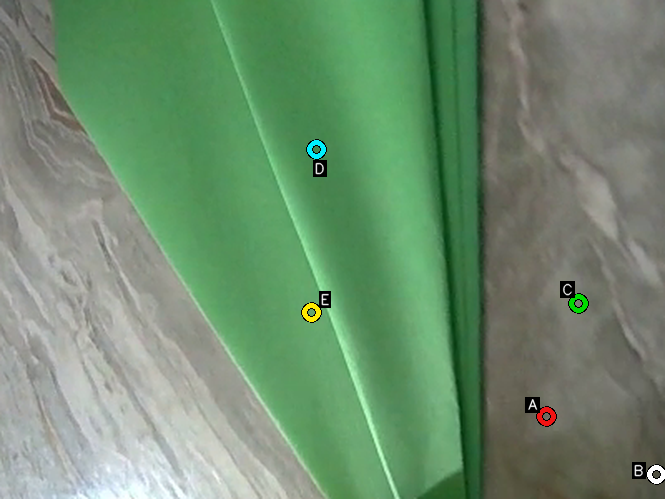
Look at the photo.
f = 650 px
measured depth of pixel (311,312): 10 centimetres
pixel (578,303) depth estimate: 7 centimetres
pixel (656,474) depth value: 7 centimetres
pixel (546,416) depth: 7 centimetres
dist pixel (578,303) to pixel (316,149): 4 centimetres
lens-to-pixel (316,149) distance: 9 centimetres
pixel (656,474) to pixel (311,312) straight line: 5 centimetres
